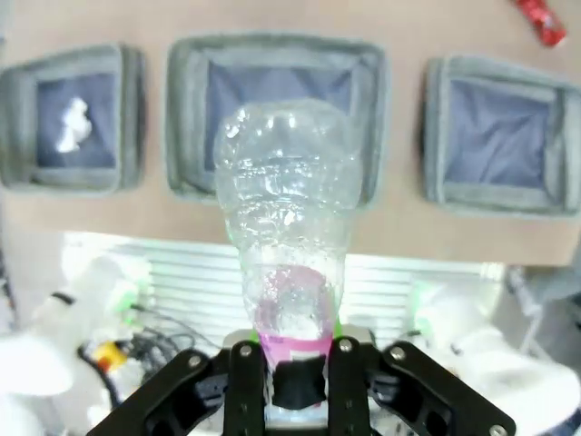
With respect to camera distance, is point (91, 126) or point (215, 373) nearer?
point (215, 373)

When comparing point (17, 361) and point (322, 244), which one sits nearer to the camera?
point (322, 244)

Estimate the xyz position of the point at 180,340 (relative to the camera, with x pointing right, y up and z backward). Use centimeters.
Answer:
(-26.1, -27.4, -74.0)

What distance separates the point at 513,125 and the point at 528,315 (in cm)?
172.8

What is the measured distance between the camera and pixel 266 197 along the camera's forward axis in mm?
112

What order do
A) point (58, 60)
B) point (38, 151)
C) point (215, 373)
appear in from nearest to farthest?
point (215, 373) → point (58, 60) → point (38, 151)

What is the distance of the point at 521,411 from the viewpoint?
1.069 ft

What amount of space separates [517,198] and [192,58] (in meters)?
0.562

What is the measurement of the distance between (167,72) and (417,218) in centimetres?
42.2

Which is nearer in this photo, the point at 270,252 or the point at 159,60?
the point at 270,252

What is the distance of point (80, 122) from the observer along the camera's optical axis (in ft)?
1.481

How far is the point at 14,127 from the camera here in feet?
1.436

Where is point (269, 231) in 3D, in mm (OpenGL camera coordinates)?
(-7, -2, -113)

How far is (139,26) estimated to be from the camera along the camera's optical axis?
425mm

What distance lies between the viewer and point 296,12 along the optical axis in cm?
41.6

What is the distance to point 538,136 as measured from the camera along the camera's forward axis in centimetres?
43.8

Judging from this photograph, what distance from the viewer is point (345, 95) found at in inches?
17.50

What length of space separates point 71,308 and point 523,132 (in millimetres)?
863

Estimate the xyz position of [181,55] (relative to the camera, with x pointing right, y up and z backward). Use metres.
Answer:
(-0.145, 0.231, -0.391)

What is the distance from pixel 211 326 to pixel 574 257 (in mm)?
830

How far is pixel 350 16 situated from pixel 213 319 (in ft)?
2.173

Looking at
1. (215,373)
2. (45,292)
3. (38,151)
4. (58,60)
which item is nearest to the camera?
(215,373)

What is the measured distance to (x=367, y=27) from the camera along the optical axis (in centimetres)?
41.8
